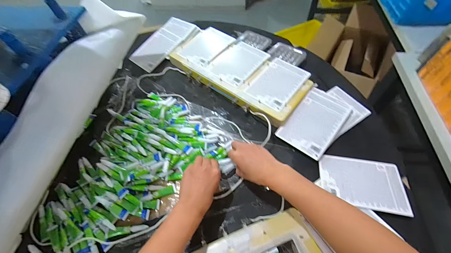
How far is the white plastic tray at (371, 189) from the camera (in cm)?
46.1
